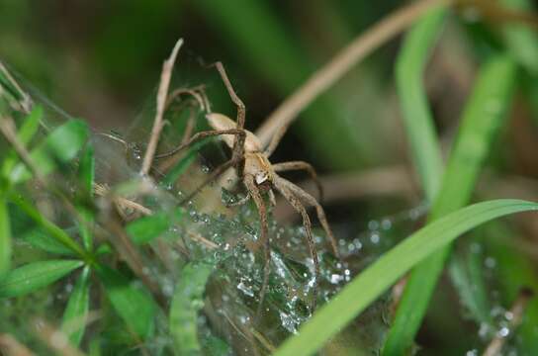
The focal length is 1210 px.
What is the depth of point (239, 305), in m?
0.184
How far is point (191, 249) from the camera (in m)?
0.181
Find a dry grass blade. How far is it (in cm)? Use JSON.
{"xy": [160, 108], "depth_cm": 19.3}
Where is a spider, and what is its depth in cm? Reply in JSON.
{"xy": [261, 177], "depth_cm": 20.0}
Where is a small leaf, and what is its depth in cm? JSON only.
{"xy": [87, 193], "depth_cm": 17.0}
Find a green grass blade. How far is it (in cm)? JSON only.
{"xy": [419, 100], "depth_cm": 25.2}
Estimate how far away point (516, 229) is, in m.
0.298
